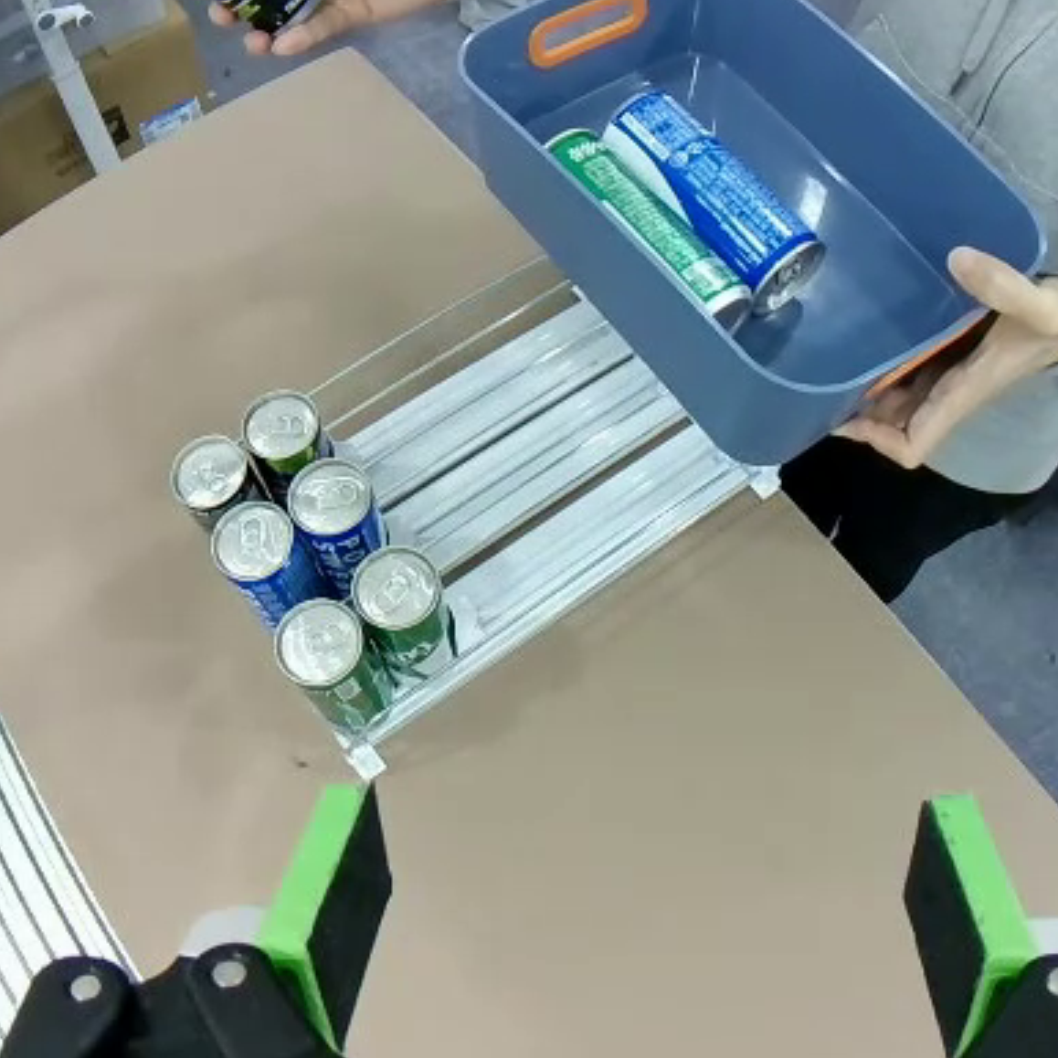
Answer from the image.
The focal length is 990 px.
Operator: I want to know how far the green can located at 398,590 is from the blue can located at 259,555. Answer in millimeters. Just the number.
Robot: 89
Operator: Please work out how wide the green can located at 398,590 is. Answer in millimeters. Just the number.
Robot: 48
